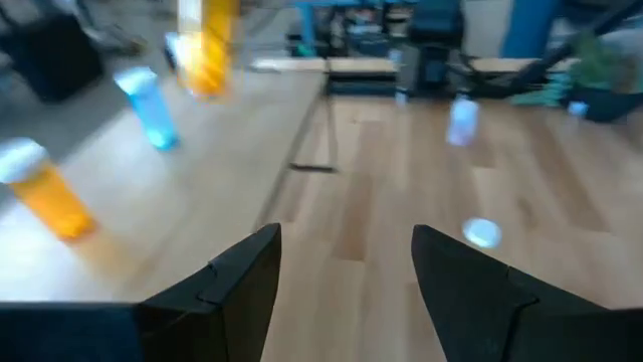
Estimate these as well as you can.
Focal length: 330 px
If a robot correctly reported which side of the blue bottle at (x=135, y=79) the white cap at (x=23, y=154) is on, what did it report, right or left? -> Left.
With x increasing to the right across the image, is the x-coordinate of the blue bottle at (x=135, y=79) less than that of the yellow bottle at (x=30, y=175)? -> No.
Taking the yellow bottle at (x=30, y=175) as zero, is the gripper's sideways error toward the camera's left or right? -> Right.
